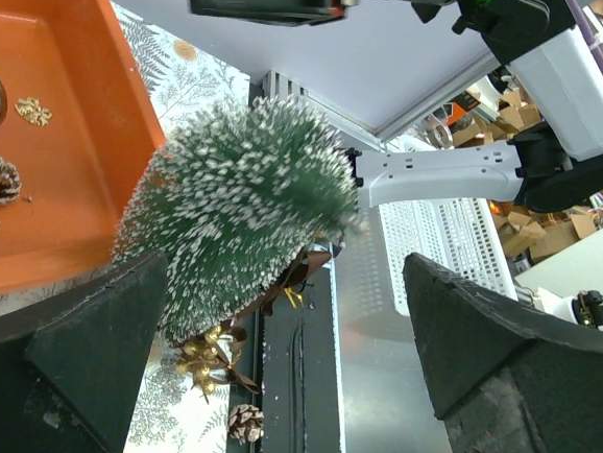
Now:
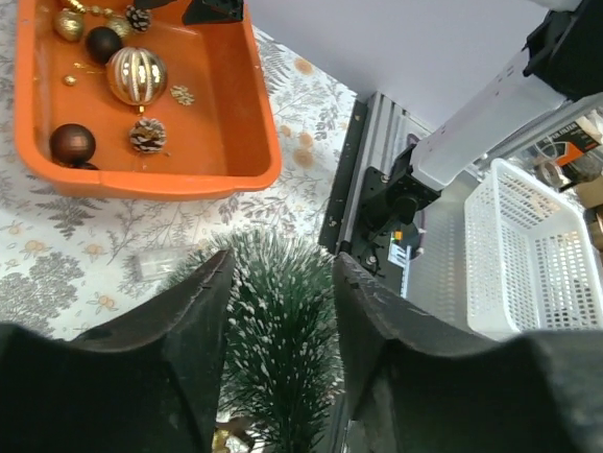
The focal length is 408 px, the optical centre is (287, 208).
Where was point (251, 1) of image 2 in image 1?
out of view
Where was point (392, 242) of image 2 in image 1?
[315, 243]
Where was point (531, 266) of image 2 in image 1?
[438, 232]
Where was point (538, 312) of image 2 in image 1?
hidden
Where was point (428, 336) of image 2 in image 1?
on the gripper
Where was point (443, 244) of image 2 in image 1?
[362, 231]
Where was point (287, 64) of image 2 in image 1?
[165, 49]
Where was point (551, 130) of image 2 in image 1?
[445, 100]
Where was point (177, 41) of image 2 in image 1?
[11, 33]
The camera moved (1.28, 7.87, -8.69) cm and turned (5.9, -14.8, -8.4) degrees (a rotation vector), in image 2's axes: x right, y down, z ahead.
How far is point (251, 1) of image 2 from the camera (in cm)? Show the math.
Match in image 1: out of view, so can't triangulate
Depth ≈ 77.9 cm
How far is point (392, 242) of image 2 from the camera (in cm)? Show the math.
Match in image 1: (315, 243)
Lens distortion: small
Without the rotation = (315, 243) rotated by (-5.9, 14.8, 8.4) degrees = (417, 301)
Disparity in y = 301 - 242 = 59 px
Pixels from centre = 301 - 208 = 93 px
Depth = (focal length * move down - pixels from centre * move ahead) / disparity = (408 * 7.87 - 93 * (-8.69)) / 59 = (3210.96 - (-808.17)) / 59 = 4019.13 / 59 = 68.1 cm
